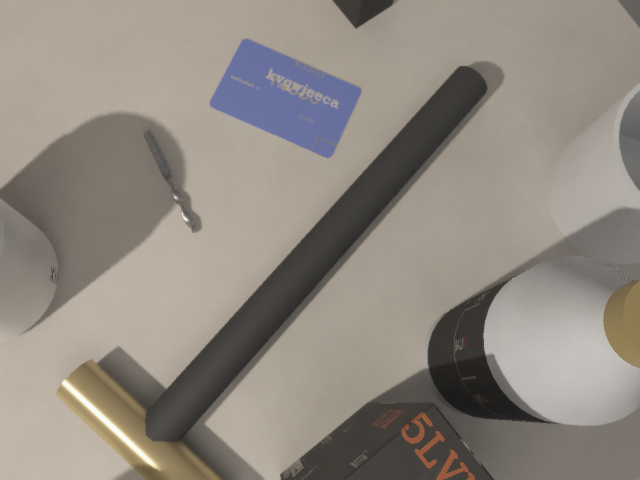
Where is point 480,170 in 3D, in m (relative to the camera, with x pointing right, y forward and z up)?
(0.104, 0.439, 0.045)

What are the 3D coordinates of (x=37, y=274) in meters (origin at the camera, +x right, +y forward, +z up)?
(-0.151, 0.362, -0.018)

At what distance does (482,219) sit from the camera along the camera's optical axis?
0.431 m

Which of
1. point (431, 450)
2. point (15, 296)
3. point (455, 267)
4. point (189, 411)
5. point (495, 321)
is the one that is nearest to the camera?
point (431, 450)

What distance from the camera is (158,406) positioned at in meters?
0.368

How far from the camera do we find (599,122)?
1.259ft

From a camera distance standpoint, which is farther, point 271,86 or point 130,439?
point 271,86

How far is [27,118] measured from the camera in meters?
0.424

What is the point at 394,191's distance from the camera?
0.410 metres

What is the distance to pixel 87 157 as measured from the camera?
1.382 feet

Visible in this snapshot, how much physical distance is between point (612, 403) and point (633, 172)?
0.237 m

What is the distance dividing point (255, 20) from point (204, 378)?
0.238 meters

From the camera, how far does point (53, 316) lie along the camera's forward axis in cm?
39.7

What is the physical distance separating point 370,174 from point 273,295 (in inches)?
3.69

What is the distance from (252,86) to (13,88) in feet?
0.494

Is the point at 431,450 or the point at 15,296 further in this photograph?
the point at 15,296

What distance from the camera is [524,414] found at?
11.45 inches

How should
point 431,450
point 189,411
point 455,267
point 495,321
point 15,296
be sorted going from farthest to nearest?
1. point 455,267
2. point 189,411
3. point 15,296
4. point 495,321
5. point 431,450

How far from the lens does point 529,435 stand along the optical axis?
40.1 centimetres

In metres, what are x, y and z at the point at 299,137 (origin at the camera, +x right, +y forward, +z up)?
(-0.013, 0.434, 0.066)

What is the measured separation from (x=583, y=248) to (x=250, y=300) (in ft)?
0.693

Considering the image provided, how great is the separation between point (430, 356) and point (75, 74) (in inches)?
11.15
